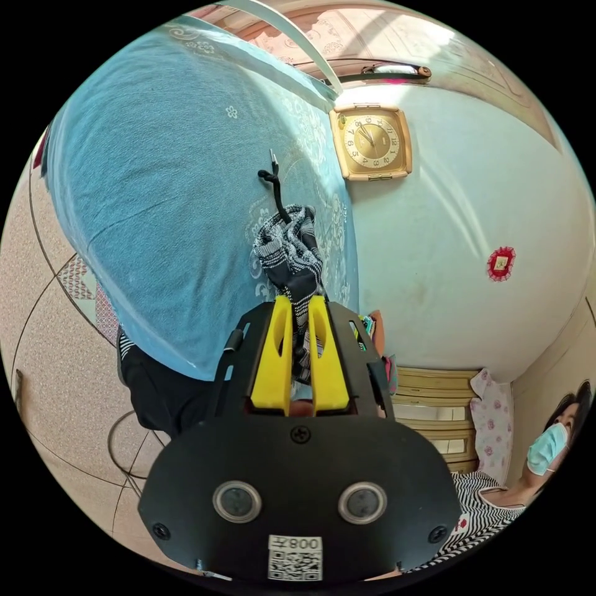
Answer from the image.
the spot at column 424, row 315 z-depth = 152cm
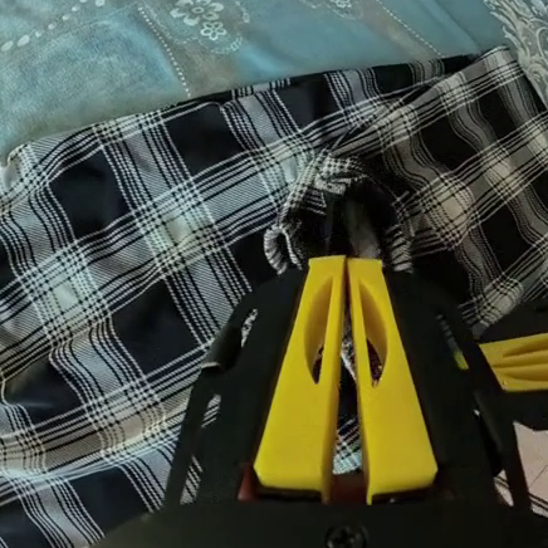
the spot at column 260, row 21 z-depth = 28cm
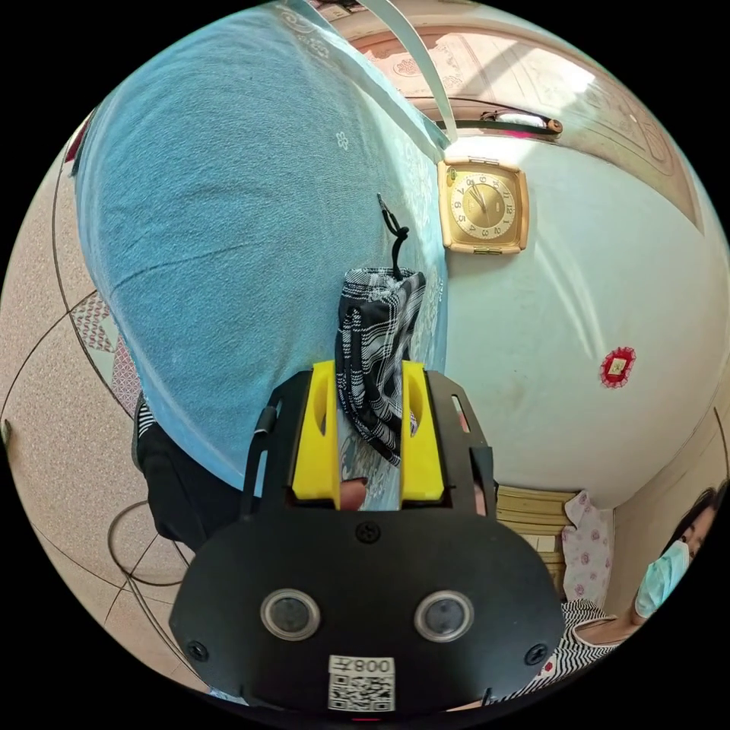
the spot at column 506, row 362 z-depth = 129cm
